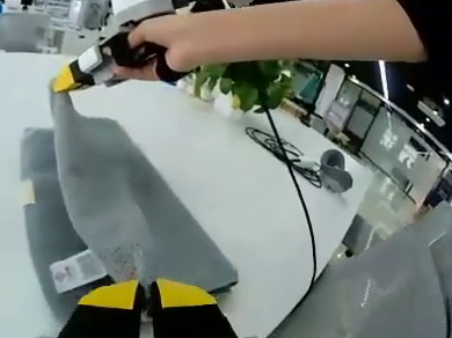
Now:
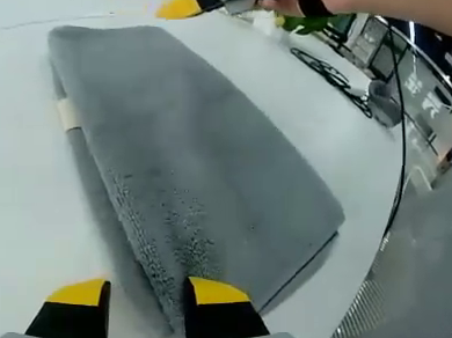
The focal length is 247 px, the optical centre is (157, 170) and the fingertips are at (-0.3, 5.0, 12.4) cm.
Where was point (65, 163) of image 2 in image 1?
[22, 233]
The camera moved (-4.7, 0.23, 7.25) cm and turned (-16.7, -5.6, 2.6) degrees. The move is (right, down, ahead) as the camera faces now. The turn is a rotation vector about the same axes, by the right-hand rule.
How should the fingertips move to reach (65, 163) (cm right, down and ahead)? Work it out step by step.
In image 1: (22, 233)
Lens distortion: too large to triangulate
Depth by eye ≈ 16.8 cm
Right of the camera ≈ -6.6 cm
Down from the camera ≈ -0.4 cm
From the fingertips = (right, down, depth) − fingertips = (-6.6, -0.4, 16.8) − (-0.3, 5.0, 12.4) = (-6.3, -5.4, 4.4) cm
Would the fingertips close on that exact spot? no
